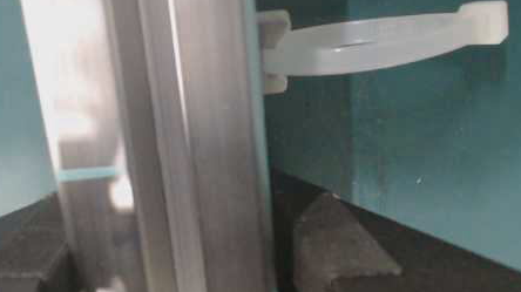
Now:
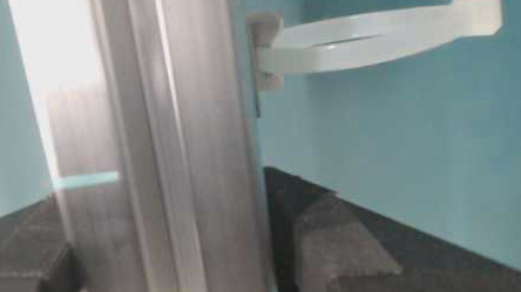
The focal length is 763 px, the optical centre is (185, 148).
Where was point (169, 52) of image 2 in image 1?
moved
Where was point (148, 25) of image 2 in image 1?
moved
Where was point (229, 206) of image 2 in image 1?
moved
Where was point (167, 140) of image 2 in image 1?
moved
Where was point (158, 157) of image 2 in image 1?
moved
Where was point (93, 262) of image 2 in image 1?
moved
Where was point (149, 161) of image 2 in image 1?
moved
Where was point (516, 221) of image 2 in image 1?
out of view
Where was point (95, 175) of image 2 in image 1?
moved
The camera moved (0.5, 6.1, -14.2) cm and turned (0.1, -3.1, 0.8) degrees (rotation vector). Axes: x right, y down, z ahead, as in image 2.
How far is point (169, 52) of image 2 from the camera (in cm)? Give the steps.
Same point in image 1: it moved, so can't triangulate
Depth ≈ 10.5 cm
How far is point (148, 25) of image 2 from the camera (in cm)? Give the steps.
Same point in image 1: it moved, so can't triangulate
Depth ≈ 10.4 cm
